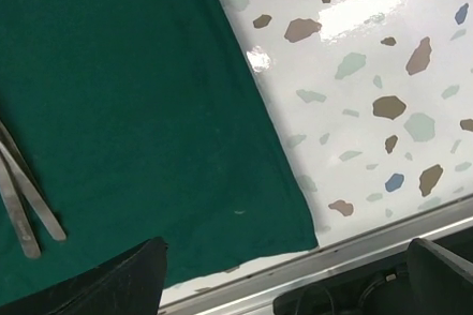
[INFO] sideways offset of the tweezers located at 6,162 from fingertips: 17.3 centimeters left
[INFO] approach-axis distance from fingertips to the tweezers located at 6,162: 9.9 centimeters
